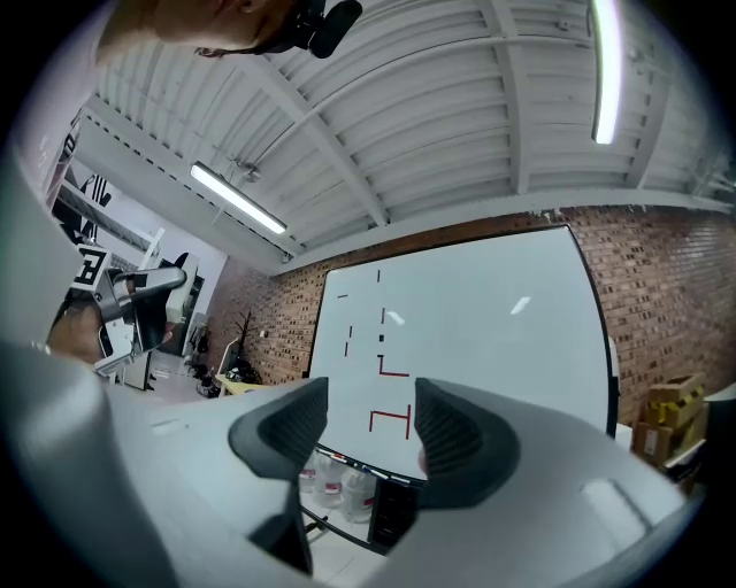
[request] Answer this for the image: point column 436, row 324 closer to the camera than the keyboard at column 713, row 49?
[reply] I can't find the keyboard in this picture.
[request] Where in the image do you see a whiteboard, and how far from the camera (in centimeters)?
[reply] column 493, row 322, 48.3 centimetres
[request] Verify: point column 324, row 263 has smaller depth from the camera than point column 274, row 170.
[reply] No
